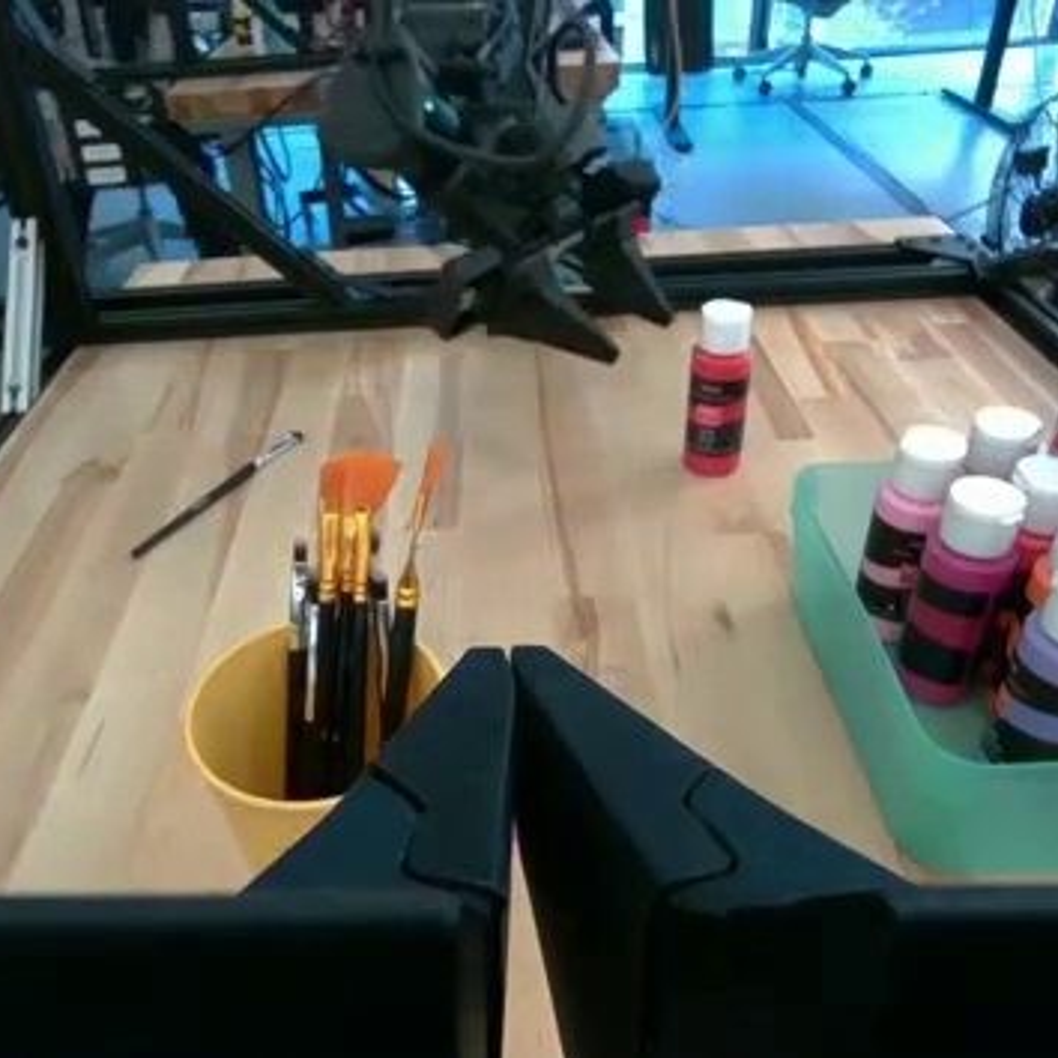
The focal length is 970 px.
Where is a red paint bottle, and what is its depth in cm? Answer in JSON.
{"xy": [721, 357], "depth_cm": 53.0}
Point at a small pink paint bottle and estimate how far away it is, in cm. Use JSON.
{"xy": [966, 566], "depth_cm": 37.2}
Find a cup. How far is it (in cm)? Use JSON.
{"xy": [237, 703], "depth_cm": 32.1}
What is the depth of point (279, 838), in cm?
26.9
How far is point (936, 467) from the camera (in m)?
0.39
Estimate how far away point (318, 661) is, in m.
0.32
